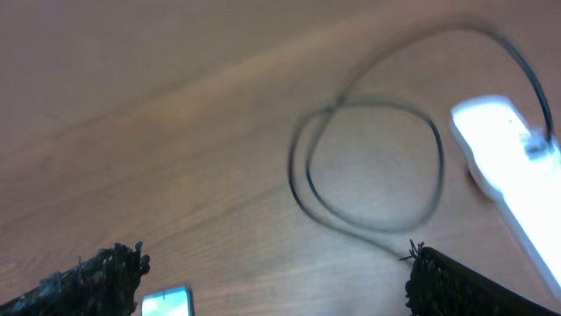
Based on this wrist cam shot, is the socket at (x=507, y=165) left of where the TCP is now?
No

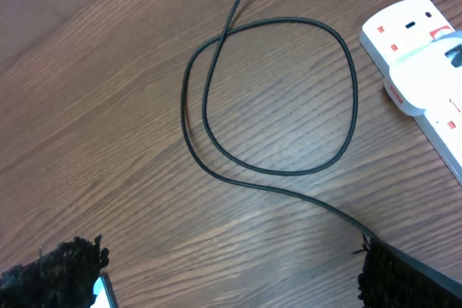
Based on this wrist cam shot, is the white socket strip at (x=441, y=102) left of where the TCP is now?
No

